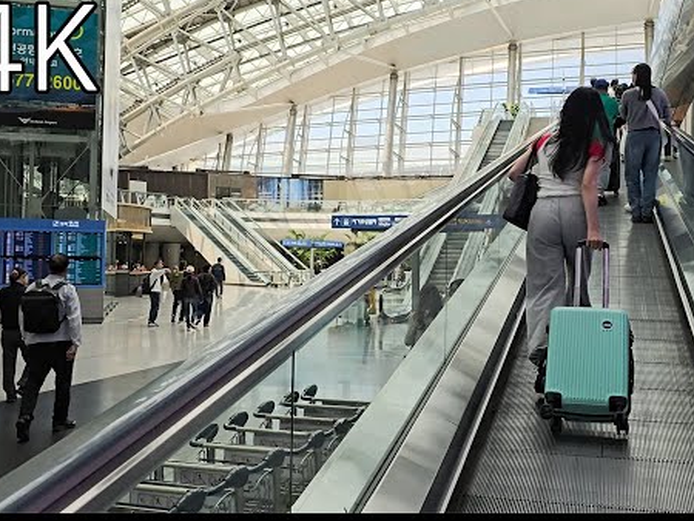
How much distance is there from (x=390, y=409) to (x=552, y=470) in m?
0.69

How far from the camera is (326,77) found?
52.1 meters

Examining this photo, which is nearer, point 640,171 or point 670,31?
point 640,171

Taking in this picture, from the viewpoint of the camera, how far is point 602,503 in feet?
9.47

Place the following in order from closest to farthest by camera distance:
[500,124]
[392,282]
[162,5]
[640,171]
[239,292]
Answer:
[392,282], [640,171], [500,124], [239,292], [162,5]

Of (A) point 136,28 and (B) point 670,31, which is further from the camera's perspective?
(A) point 136,28

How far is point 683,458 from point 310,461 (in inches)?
58.8

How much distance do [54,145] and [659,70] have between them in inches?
618

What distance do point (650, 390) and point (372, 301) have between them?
1.63 m

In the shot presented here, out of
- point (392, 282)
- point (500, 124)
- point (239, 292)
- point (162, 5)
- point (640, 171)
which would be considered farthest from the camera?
point (162, 5)

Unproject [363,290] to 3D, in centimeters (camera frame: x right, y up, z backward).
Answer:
(6, -11, -299)

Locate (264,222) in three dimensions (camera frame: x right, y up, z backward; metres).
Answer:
(-4.52, 2.09, -45.14)

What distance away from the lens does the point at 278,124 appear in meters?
57.9

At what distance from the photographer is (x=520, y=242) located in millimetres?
6883

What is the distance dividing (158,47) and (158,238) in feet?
48.4

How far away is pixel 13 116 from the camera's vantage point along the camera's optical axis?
18.9 m

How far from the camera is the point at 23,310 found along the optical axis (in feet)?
25.2

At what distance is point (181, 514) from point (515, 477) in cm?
138

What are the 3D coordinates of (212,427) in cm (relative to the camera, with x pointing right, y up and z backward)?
(-34, -42, -207)

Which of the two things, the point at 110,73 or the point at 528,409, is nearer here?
the point at 528,409

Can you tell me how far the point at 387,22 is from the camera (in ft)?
153

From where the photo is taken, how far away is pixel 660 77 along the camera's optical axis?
20632 mm

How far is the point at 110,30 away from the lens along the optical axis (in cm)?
2161
